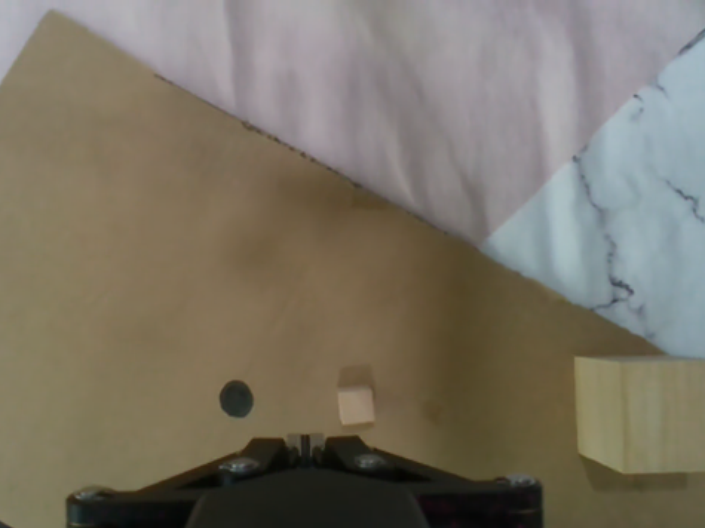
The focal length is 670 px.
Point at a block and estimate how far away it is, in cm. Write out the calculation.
Pixel: (650, 399)
Edge pixels: (649, 358), (652, 472)
Apparent span = √((652 − 649)² + (472 − 358)²) = 114 px
Real span ≈ 6.1 cm
Depth = focal length × real span ÷ apparent span = 670 × 6.1 ÷ 114 = 35.9 cm
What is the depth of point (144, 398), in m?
0.417
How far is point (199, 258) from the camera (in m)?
0.424
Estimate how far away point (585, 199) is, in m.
0.439
